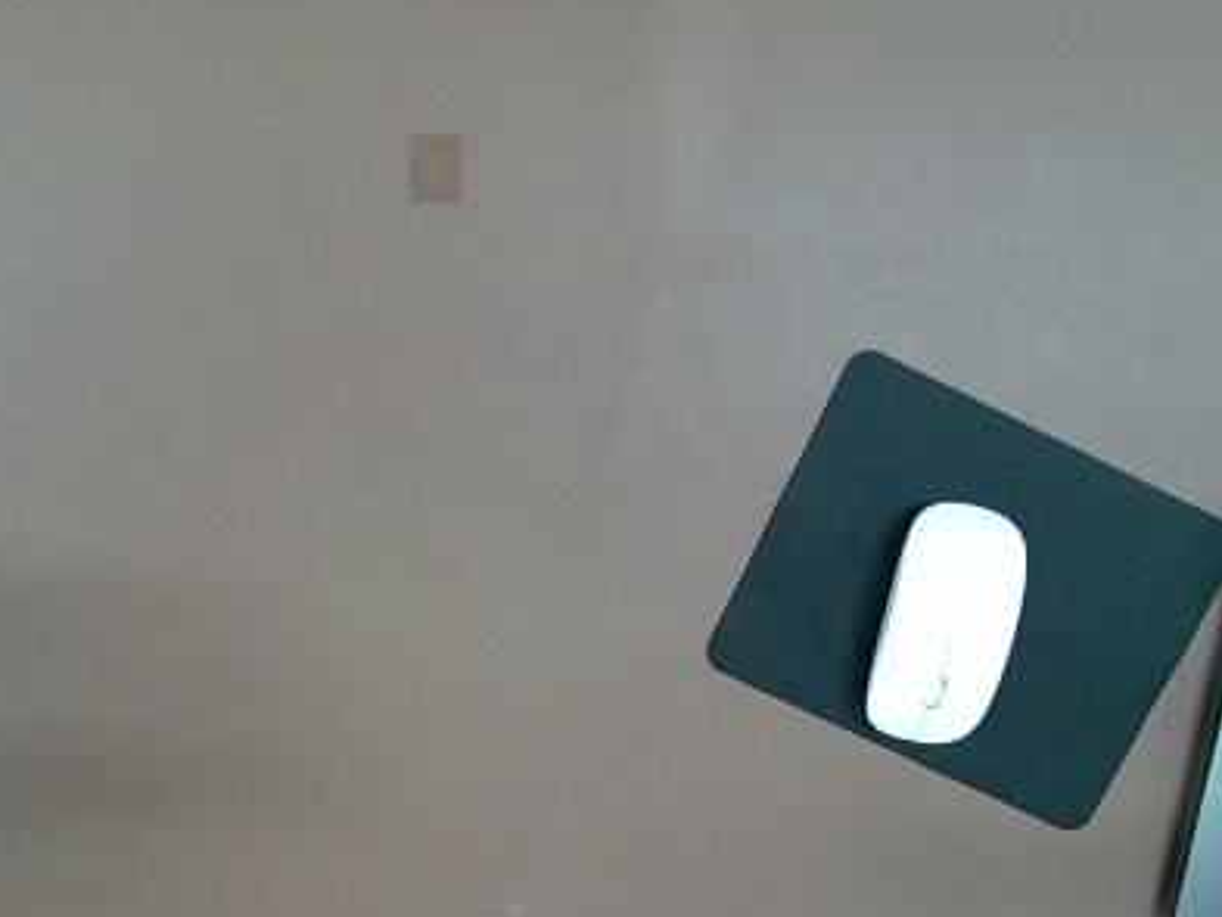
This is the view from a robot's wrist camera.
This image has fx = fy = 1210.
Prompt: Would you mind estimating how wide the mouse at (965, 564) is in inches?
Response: approx. 2.3 inches

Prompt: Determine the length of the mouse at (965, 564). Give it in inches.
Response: approx. 4.3 inches

